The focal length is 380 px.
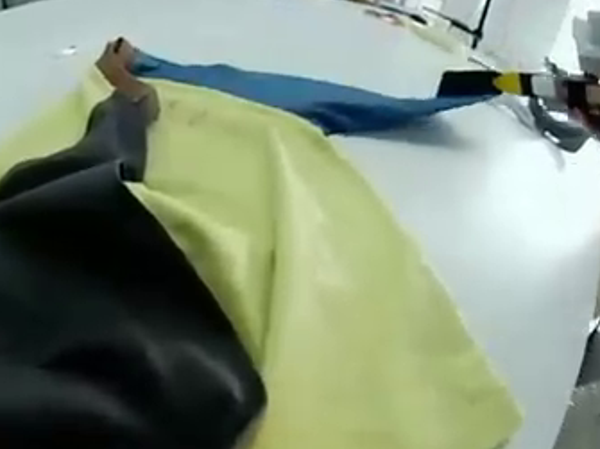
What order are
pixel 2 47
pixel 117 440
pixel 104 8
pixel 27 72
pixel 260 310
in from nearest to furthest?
pixel 117 440 → pixel 260 310 → pixel 27 72 → pixel 2 47 → pixel 104 8

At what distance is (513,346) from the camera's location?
197mm

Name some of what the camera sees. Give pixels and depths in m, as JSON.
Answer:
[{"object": "yellow template", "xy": [339, 322], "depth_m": 0.167}, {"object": "garment", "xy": [79, 360], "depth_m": 0.105}]

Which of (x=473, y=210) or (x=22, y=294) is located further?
(x=473, y=210)

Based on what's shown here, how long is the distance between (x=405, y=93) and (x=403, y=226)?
1.023 feet

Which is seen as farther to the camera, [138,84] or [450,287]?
[138,84]

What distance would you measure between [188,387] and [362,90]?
1.320 ft

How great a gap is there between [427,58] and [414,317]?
0.808 m

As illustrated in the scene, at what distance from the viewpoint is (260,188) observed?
0.731ft

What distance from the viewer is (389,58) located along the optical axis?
0.646 metres

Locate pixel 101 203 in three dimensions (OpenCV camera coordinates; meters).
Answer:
(-0.075, -0.011, 0.133)

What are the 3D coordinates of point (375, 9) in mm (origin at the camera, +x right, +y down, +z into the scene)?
(372, -925, 1430)

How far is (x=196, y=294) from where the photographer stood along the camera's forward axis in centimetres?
13.5

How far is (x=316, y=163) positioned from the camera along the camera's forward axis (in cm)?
26.1

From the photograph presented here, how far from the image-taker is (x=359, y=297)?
0.181m

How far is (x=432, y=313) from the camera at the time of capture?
7.47 inches

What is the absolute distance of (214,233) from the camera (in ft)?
0.521

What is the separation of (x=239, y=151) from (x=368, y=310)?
13.3 cm
